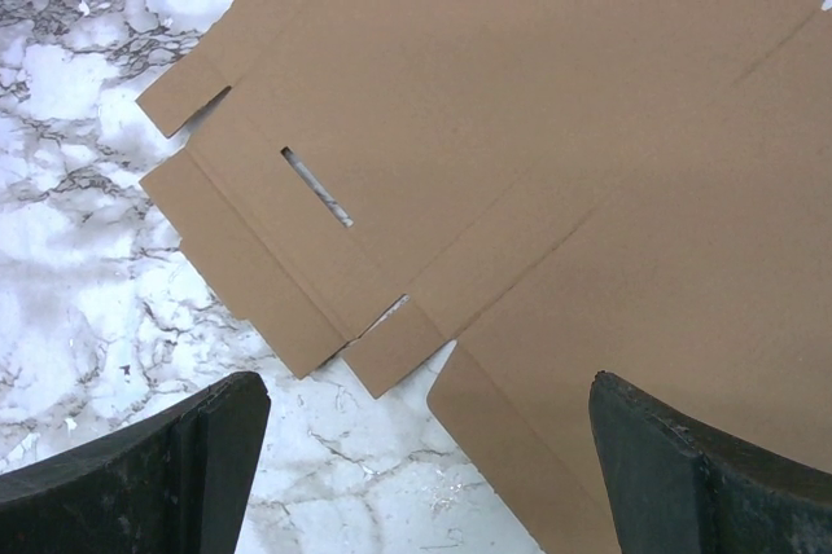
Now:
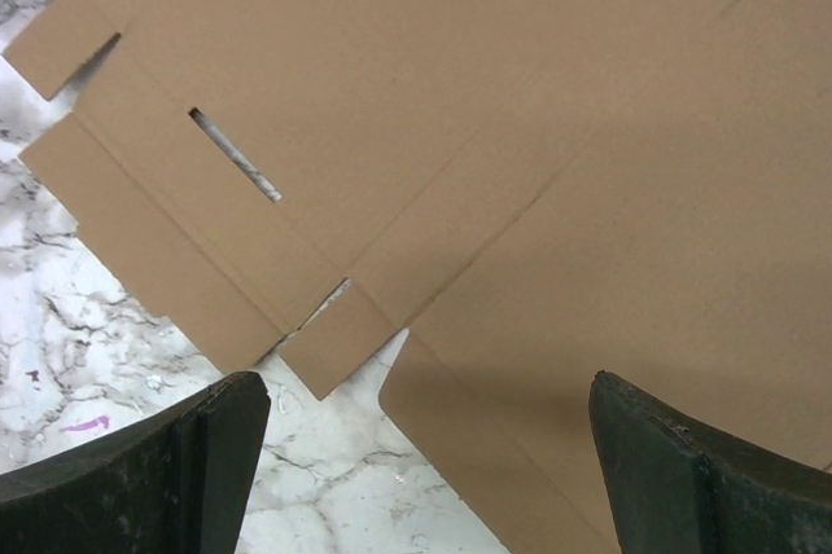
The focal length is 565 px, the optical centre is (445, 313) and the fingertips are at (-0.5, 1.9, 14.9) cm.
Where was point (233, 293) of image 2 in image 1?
[306, 303]
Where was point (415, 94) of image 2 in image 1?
[472, 141]
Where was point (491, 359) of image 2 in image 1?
[528, 369]
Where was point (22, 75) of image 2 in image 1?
[150, 117]
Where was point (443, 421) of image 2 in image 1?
[483, 423]
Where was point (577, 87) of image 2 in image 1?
[610, 139]
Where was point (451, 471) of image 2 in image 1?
[489, 470]
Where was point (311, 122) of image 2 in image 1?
[383, 162]
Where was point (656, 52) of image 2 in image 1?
[678, 112]
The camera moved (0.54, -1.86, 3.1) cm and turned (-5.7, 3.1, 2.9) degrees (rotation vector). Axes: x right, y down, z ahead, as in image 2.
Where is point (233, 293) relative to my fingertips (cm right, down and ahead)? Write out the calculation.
In image 1: (306, 303)
Lens distortion: small
Without the rotation = (306, 303) rotated by (5.7, -3.1, -2.9) degrees = (270, 254)
Disparity in y = 254 − 293 = -39 px
Pixels from centre = 254 − 313 = -59 px
Depth = (focal length × move down − pixels from centre × move ahead) / disparity = (565 × (-1.86) − (-59) × 3.1) / (-39) = (-1050.9 − (-182.9)) / (-39) = -868 / (-39) = 22.3 cm
Right of the camera = (x − centre x) × depth / focal length = (233 − 445) × 22.3 / 565 = -8.4 cm
Down from the camera = (y − centre y) × depth / focal length = (293 − 313) × 22.3 / 565 = -0.8 cm
Offset = (right, down, depth) − fingertips = (-8.4, -0.8, 22.3) − (-0.5, 1.9, 14.9) = (-7.9, -2.7, 7.4) cm
Is that point where the fingertips would close? no
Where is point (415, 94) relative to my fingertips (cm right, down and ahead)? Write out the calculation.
In image 1: (472, 141)
Lens distortion: small, but the point shifts too little to triangulate reliably
Estimated depth ≈ 20.6 cm
Right of the camera = (x − centre x) × depth / focal length = (415 − 445) × 20.6 / 565 = -1.1 cm
Down from the camera = (y − centre y) × depth / focal length = (94 − 313) × 20.6 / 565 = -8.0 cm
Offset = (right, down, depth) − fingertips = (-1.1, -8.0, 20.6) − (-0.5, 1.9, 14.9) = (-0.6, -9.9, 5.7) cm
Is that point where the fingertips would close? no
